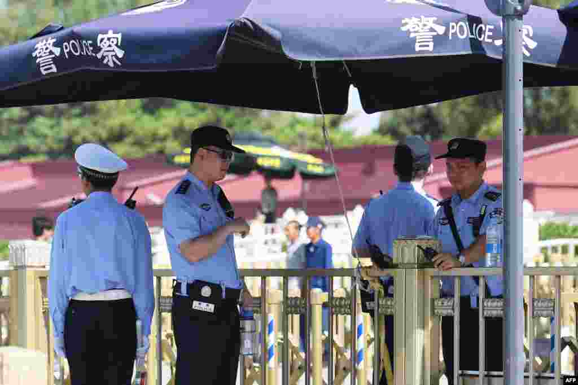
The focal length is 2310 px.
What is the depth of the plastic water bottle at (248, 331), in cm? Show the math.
Opposite edges: (247, 307), (249, 356)
Real span ≈ 28.2 cm
Span in the image = √((249 - 247)² + (356 - 307)²) = 49 px
Distance = focal length × real span / span in the image = 2310 × 28.2 / 49 = 1329.4 cm
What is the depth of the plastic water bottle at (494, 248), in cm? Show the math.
Opposite edges: (494, 224), (493, 266)
Real span ≈ 22.4 cm
Span in the image = √((494 - 493)² + (266 - 224)²) = 42 px
Distance = focal length × real span / span in the image = 2310 × 22.4 / 42 = 1232.0 cm
